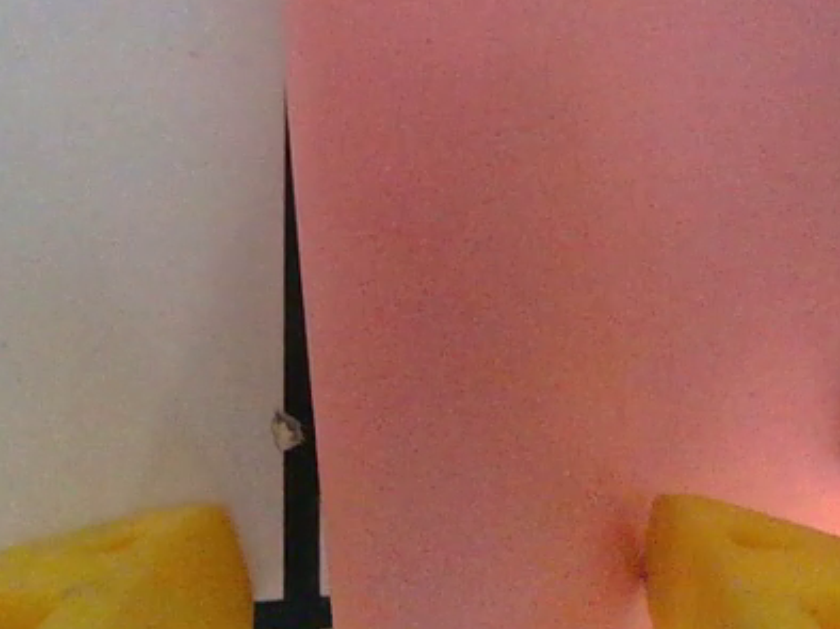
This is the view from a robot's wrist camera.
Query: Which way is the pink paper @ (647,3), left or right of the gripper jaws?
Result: right
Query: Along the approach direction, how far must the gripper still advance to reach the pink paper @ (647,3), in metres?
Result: 0.017
